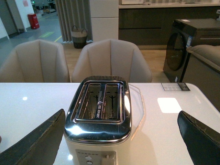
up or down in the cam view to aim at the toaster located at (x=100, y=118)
Down
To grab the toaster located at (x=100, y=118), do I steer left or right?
Left
